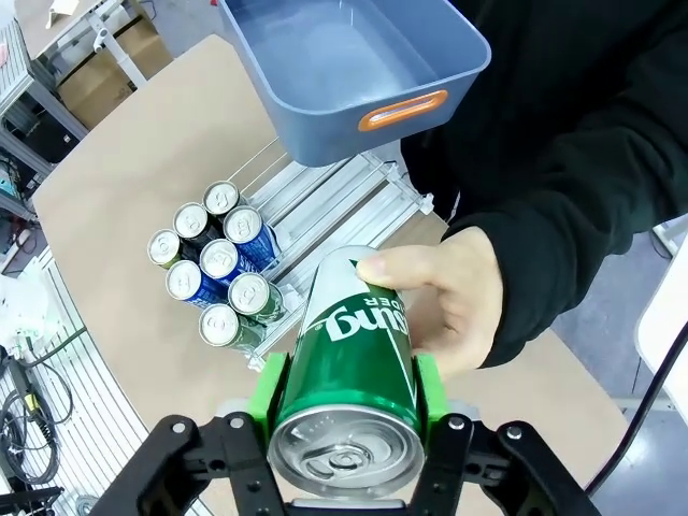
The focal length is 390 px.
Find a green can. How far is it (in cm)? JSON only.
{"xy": [345, 441], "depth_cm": 10.3}
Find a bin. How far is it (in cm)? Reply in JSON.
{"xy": [352, 75], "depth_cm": 37.2}
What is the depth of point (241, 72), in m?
0.73
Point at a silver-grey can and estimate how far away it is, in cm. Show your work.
Pixel: (254, 296)
Edge pixels: (249, 316), (267, 280)
Apparent span = √((267 - 249)² + (316 - 280)²) = 40 px
Physical span ≈ 4.8 cm
Distance = focal length · physical span / apparent span = 390 · 4.8 / 40 = 46.8 cm
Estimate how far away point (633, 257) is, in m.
1.47
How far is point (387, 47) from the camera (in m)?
0.38
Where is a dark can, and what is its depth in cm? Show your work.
Pixel: (191, 223)
Edge pixels: (184, 239), (208, 213)
Apparent span = √((208 - 184)² + (239 - 213)²) = 35 px
Physical span ≈ 4.8 cm
Distance = focal length · physical span / apparent span = 390 · 4.8 / 35 = 53.5 cm
